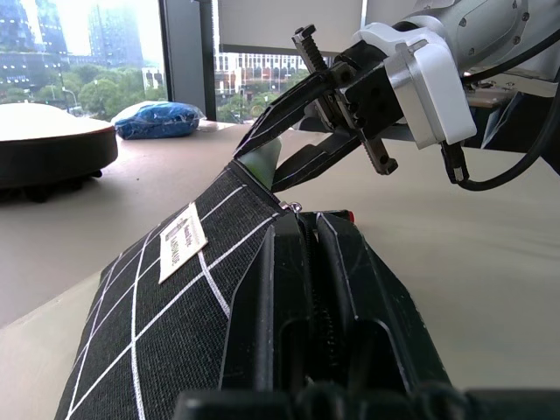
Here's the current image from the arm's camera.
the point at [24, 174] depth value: 33.2 cm
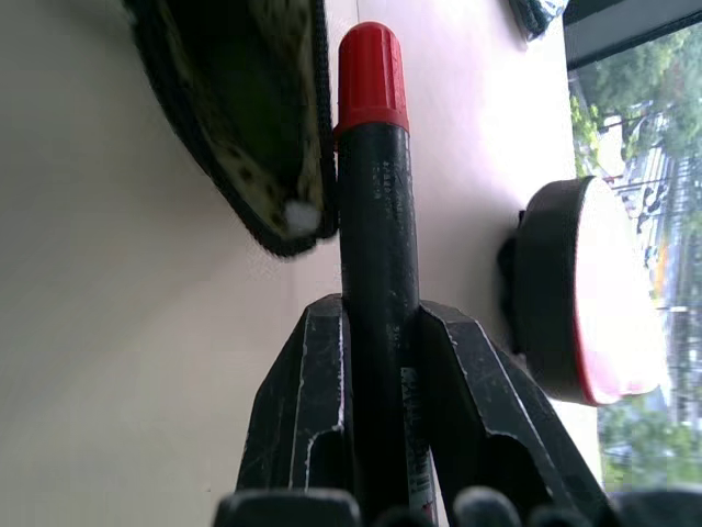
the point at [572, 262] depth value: 32.2 cm
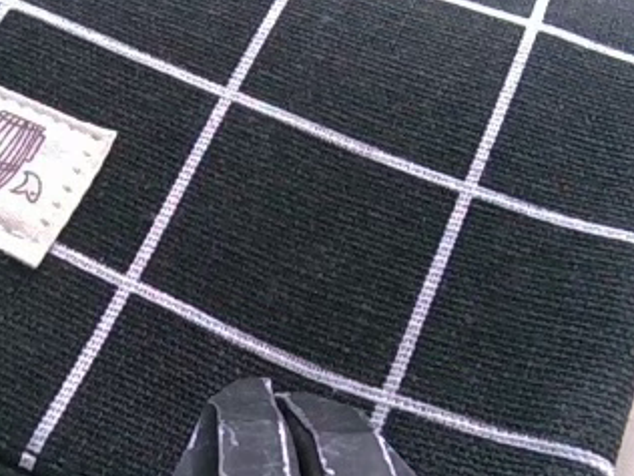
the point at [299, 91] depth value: 13.1 cm
